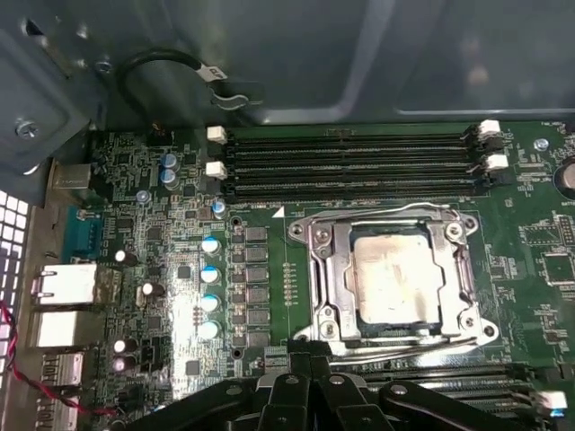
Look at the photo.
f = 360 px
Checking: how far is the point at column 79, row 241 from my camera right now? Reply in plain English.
I'd say 17.8 cm.
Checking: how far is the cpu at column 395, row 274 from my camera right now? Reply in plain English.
I'd say 17.9 cm.
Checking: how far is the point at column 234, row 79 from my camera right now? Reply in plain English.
I'd say 17.4 cm.
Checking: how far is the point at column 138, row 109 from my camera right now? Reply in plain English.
I'd say 17.7 cm.
